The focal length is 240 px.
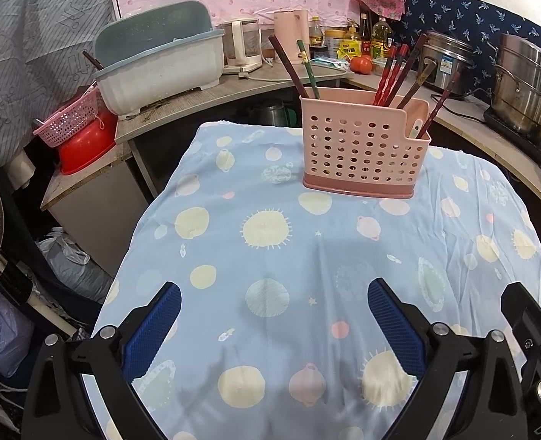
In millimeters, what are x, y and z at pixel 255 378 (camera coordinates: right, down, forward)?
(-15, 153, 189)

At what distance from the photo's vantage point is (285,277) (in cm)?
26.4

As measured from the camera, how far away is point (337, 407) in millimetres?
160

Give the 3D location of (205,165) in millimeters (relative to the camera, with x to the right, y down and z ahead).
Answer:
(-117, -97, 405)

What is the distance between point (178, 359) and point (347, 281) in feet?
0.67

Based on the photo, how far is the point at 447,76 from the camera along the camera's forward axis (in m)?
0.58

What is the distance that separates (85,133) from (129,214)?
310 mm

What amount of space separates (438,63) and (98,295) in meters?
1.60

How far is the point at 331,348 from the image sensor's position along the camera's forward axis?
0.667 ft

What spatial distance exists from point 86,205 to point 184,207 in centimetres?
47.6

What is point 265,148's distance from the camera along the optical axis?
42.6 cm

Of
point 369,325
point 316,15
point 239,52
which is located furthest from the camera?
point 316,15

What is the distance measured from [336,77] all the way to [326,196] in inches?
22.71

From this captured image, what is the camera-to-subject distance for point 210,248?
0.972 feet

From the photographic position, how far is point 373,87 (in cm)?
65.2

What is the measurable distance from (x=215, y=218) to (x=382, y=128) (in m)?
0.26

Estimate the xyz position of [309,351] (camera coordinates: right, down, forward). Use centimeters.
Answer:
(3.8, 13.0, 20.4)

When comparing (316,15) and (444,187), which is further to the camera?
(316,15)

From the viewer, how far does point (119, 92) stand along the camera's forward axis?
1.535ft

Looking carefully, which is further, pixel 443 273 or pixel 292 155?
pixel 292 155

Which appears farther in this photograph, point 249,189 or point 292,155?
point 292,155

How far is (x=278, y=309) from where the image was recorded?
0.785 ft

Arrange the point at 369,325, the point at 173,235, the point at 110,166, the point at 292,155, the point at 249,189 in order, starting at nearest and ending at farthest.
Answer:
the point at 369,325 < the point at 173,235 < the point at 249,189 < the point at 292,155 < the point at 110,166
